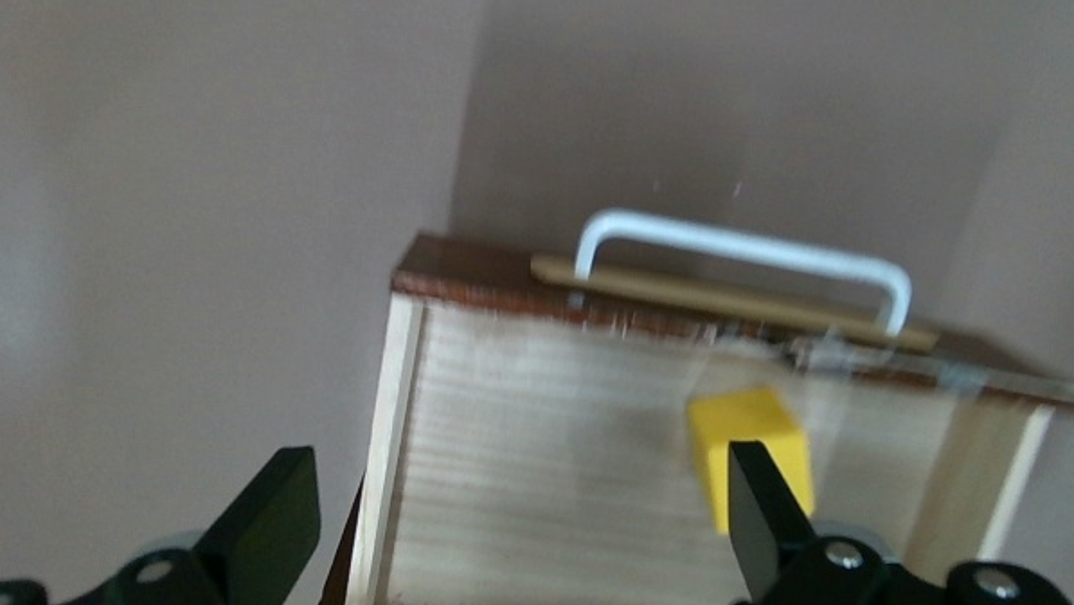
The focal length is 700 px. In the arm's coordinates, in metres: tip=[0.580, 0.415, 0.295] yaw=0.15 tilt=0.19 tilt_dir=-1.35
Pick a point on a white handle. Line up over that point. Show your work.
White handle: at (612, 222)
Going straight down, the gripper lands at: (542, 155)
Error right in the image ≈ 0.033 m
Error up in the image ≈ 0.000 m
Image right, in the arm's axes = (cos(yaw), sin(yaw)) = (cos(0.15), sin(0.15)) = (0.989, 0.149)
Image up, in the arm's axes = (-sin(yaw), cos(yaw)) = (-0.149, 0.989)
Move = error right × image right + error up × image up = 0.033 × (0.989, 0.149) + 0.000 × (-0.149, 0.989) = (0.033, 0.005) m
New position = tip + move = (0.580, 0.415) + (0.033, 0.005) = (0.613, 0.420) m
Distance to move = √(0.033² + 0.005²) = 0.033 m
Lined up before moving (within 0.02 m)? 0.033 ≥ 0.02, so no
